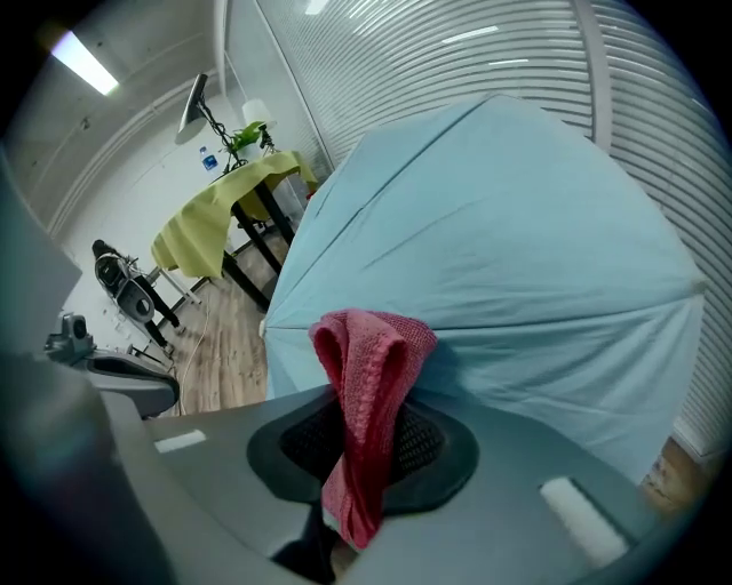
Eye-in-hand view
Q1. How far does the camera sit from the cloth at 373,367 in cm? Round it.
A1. 7 cm

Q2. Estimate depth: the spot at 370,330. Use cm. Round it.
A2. 8 cm

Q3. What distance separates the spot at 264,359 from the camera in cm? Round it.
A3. 88 cm

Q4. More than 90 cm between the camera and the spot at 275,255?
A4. yes

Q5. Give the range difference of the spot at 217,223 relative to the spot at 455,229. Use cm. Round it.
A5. 42 cm

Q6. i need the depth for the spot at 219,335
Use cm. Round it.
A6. 121 cm

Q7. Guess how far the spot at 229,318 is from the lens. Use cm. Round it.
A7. 132 cm

